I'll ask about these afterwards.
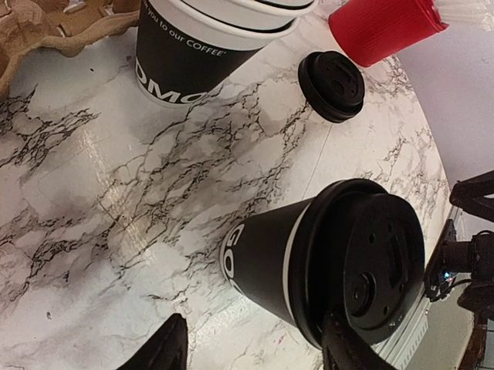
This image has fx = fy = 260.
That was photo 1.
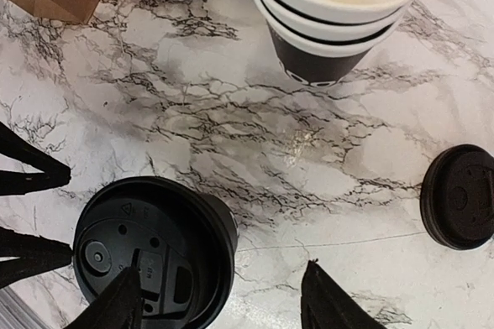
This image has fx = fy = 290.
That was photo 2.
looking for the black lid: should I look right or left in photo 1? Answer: Right.
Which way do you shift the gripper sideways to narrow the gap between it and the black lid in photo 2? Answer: Right.
